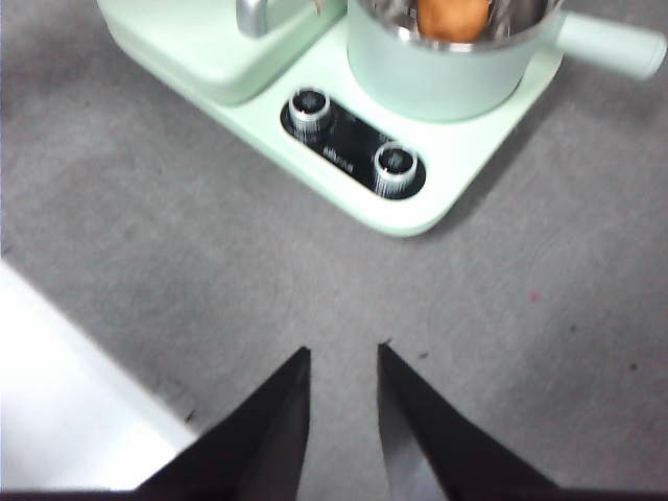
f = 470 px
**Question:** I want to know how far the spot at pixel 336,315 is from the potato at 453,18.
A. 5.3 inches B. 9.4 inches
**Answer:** B.

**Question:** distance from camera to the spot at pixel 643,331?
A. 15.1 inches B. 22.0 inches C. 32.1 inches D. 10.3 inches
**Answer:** A.

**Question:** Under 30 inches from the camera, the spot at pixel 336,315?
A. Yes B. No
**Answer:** A.

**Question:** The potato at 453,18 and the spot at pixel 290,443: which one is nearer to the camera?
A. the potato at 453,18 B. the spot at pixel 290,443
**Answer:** B.

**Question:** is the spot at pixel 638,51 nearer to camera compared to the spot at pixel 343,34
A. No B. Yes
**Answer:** B.

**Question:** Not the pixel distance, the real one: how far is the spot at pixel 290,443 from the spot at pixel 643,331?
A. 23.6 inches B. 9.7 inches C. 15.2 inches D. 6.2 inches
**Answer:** C.

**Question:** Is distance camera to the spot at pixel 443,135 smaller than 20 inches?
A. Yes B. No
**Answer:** A.

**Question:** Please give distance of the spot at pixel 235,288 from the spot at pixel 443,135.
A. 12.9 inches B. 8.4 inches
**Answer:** B.

